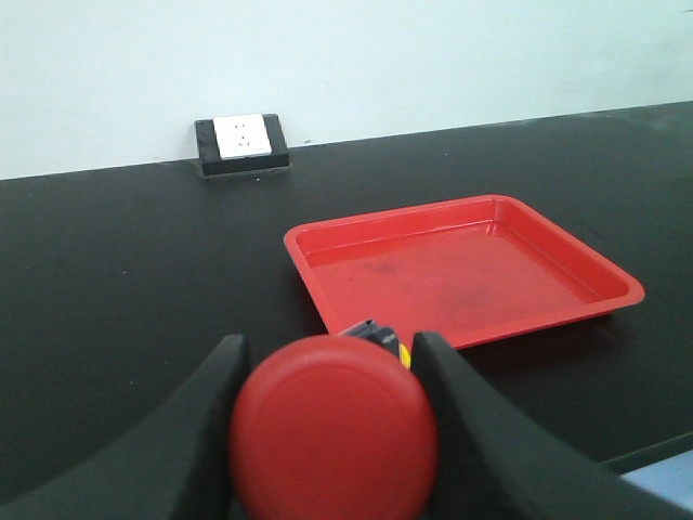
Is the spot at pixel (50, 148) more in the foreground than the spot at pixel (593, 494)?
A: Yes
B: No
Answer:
B
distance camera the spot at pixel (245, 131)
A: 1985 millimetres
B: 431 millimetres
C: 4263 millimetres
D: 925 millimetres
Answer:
D
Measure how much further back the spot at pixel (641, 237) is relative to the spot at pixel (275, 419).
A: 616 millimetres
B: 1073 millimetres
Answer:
A
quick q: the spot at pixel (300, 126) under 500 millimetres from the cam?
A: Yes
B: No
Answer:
B
